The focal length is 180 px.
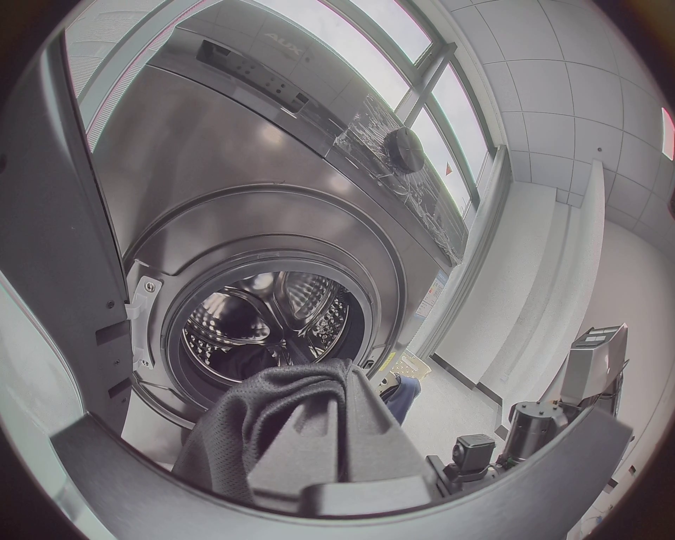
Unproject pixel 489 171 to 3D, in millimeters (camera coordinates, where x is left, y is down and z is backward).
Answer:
(-1905, -1233, -1694)

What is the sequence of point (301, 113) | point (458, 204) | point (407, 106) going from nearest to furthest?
point (301, 113)
point (407, 106)
point (458, 204)

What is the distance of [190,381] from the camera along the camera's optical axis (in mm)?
188

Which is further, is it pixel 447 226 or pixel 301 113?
pixel 447 226

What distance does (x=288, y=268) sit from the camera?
0.196 m

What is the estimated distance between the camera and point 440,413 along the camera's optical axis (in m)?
0.998

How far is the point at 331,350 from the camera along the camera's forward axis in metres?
0.385

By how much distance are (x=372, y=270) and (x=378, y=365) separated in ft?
0.772

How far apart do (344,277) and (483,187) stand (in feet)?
8.325

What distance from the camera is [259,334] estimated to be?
0.548 m

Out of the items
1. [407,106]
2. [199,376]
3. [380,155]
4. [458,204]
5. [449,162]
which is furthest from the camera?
[458,204]

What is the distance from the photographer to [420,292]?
34.0cm

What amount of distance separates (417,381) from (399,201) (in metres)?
0.677

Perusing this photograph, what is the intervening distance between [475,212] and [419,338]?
1603 mm

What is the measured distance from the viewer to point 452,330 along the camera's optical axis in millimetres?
2022

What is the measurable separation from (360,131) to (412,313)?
32.7 cm

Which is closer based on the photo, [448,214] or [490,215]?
[448,214]

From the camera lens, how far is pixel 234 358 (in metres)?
0.361

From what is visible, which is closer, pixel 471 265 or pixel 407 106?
pixel 407 106

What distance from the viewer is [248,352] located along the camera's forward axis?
1.229ft

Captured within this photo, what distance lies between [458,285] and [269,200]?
1.990 meters

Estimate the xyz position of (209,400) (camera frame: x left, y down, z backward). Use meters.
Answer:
(0.200, 0.205, -0.210)

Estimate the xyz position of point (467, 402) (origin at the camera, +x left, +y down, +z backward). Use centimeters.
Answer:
(-125.4, 128.7, -128.4)
